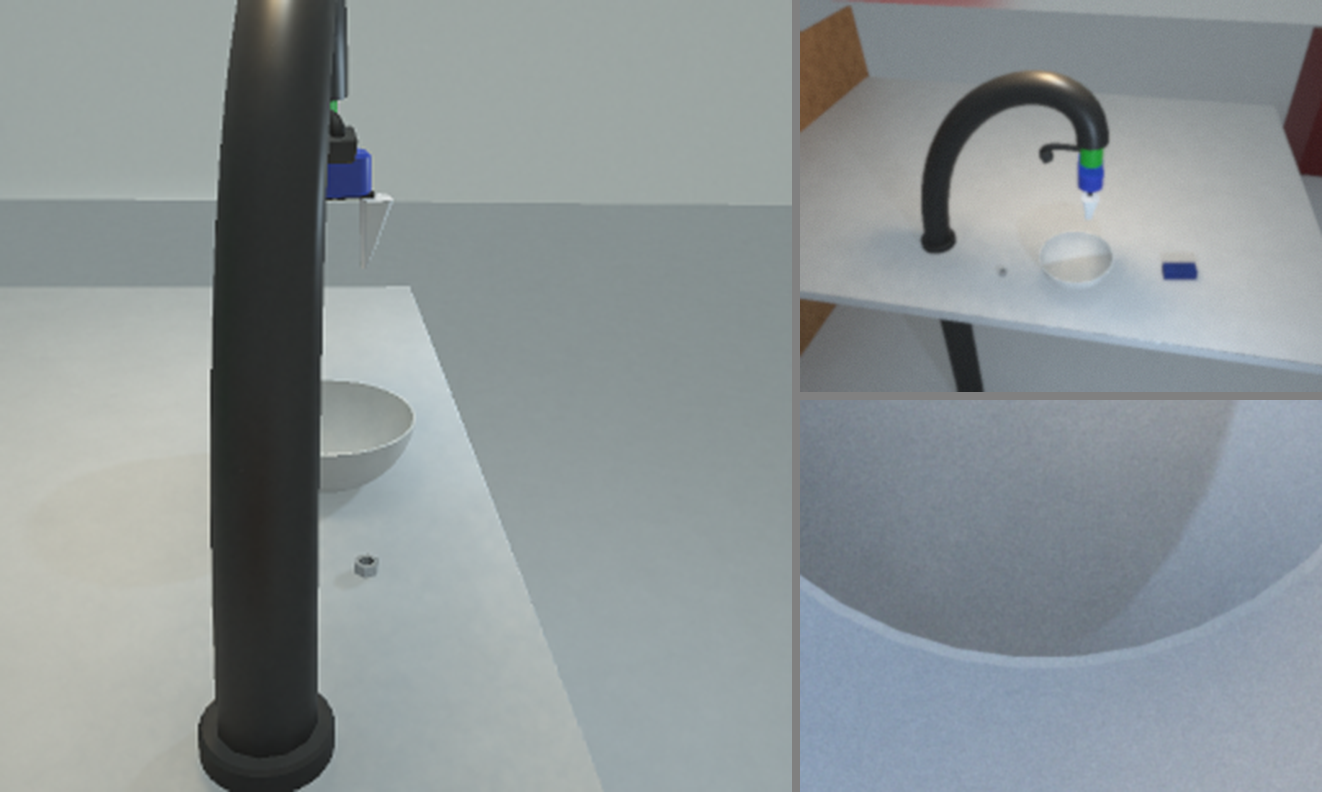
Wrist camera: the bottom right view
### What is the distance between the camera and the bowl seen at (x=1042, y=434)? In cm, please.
approximately 33.5cm

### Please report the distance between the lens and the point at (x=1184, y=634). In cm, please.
approximately 29.4cm

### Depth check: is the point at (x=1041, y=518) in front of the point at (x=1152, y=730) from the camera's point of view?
yes

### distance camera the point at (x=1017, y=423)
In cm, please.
approximately 33.5cm

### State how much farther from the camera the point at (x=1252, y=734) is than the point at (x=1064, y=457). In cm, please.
approximately 5.1cm

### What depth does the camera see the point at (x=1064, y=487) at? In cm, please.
approximately 33.2cm

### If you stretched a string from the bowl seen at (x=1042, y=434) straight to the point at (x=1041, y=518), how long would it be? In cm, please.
approximately 2.4cm

